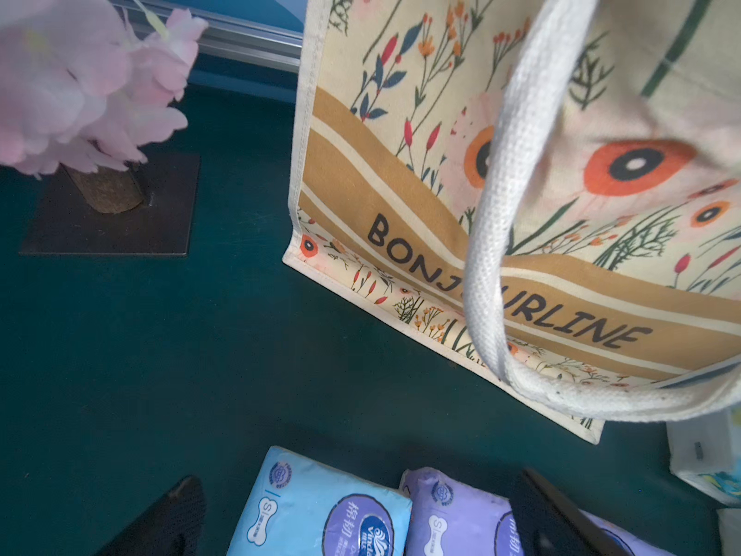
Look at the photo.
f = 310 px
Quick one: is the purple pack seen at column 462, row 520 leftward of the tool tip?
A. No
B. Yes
A. No
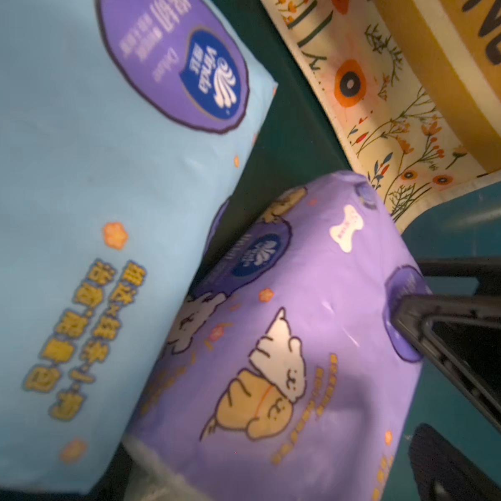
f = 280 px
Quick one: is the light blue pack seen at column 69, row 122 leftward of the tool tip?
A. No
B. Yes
B. Yes
